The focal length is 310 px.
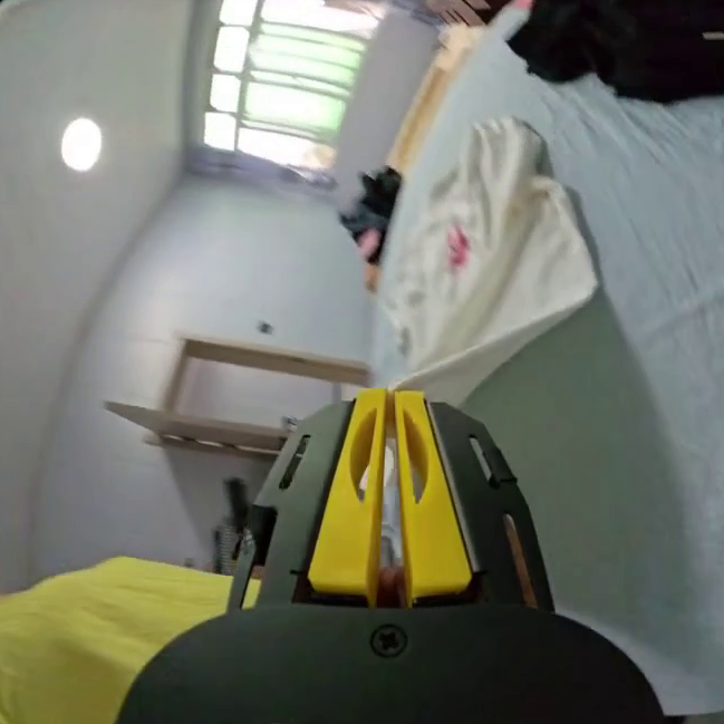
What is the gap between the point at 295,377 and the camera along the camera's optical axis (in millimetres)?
3907

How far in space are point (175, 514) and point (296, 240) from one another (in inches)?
145.53

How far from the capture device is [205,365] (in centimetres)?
349.7

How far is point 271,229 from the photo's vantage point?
4162mm

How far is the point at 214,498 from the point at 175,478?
1.513ft

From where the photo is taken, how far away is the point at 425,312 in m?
0.84

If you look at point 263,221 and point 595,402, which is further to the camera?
point 263,221

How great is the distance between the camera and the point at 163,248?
3537 mm

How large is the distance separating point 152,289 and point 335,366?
247.5 cm

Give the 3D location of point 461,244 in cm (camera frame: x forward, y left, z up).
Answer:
(68.4, -22.6, 28.0)

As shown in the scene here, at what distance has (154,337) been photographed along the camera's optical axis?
10.231 feet

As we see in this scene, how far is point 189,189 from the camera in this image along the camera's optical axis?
399.6 centimetres

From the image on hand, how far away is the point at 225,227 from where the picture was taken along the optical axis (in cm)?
393.9

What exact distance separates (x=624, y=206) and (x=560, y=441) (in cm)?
32.3

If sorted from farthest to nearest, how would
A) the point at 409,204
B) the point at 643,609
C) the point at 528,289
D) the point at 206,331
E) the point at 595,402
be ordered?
the point at 206,331
the point at 409,204
the point at 528,289
the point at 595,402
the point at 643,609

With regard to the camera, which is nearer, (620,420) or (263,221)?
(620,420)

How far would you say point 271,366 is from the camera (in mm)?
3755

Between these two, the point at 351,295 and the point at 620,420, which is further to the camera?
the point at 351,295

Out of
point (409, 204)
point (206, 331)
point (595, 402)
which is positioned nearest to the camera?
point (595, 402)

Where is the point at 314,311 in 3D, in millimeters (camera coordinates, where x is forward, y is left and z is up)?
(3908, 608, 638)

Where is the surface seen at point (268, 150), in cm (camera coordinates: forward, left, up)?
(396.0, 142.4, 312.6)

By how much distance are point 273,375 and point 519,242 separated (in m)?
3.63

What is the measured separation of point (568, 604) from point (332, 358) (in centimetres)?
360.8
